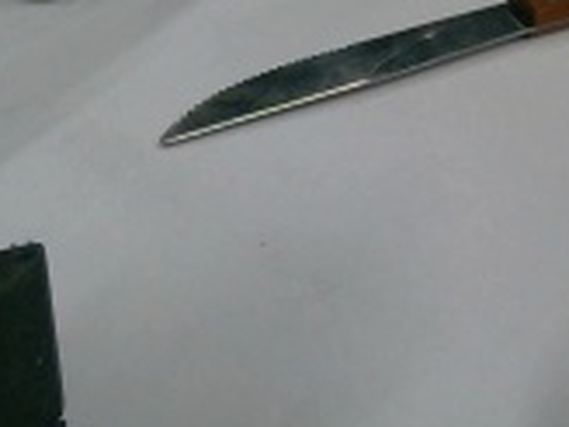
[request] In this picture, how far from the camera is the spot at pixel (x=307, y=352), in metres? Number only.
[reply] 0.150
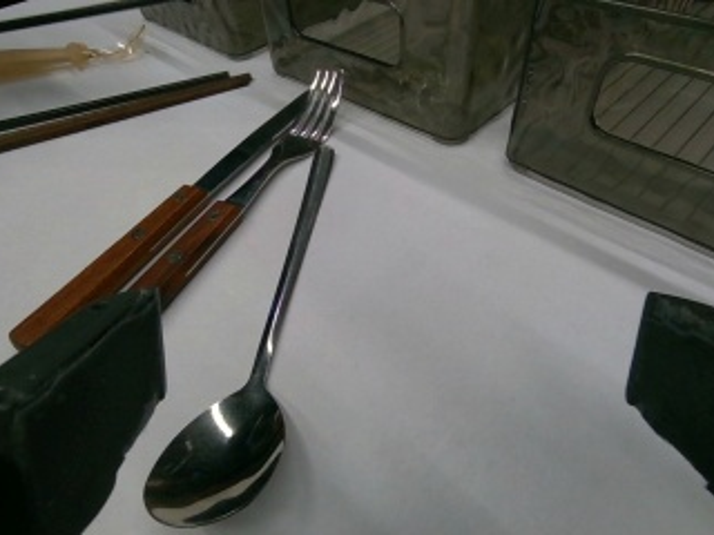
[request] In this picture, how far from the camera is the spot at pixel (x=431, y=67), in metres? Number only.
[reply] 0.226
